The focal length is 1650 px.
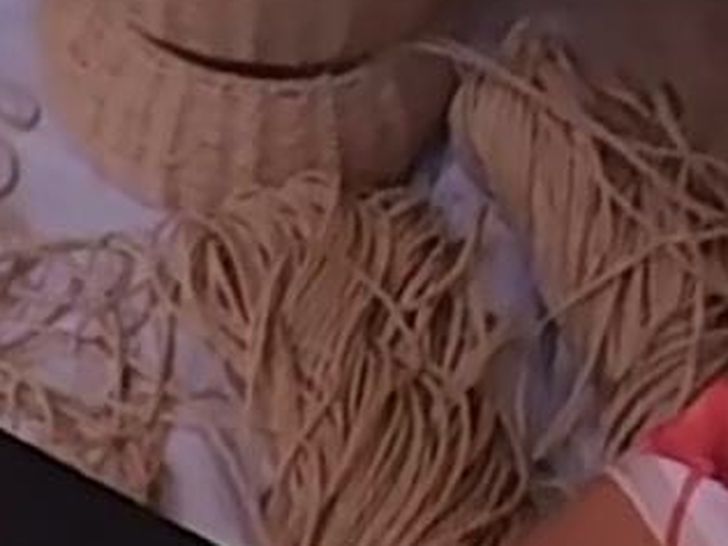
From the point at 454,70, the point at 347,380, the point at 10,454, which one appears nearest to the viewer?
the point at 10,454

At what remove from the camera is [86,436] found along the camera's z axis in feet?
3.497

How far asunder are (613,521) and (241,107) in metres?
0.811

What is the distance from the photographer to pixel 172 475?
1.058 m

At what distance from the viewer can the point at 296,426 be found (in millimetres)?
1031

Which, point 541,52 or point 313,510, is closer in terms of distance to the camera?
point 313,510

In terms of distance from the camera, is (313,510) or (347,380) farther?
(347,380)

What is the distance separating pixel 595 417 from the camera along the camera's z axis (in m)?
1.079

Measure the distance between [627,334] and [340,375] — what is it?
0.182 m

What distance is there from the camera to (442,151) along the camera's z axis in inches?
50.04

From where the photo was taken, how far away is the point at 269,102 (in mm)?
1172

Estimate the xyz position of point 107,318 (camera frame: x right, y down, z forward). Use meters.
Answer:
(-0.177, 0.032, 1.141)

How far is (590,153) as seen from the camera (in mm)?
1150

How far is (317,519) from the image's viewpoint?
3.138 feet

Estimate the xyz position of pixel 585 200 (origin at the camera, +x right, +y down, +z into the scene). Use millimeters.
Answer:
(145, -49, 1115)

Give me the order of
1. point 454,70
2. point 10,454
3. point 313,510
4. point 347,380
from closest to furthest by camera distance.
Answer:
point 10,454 → point 313,510 → point 347,380 → point 454,70

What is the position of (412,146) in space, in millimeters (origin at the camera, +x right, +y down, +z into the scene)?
(36, -95, 1250)

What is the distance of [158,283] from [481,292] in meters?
0.227

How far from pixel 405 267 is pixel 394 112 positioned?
14.2cm

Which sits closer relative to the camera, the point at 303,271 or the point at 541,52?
the point at 303,271

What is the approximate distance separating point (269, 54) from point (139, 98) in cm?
9.9

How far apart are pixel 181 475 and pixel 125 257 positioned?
0.185 meters

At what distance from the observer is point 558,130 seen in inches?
45.47
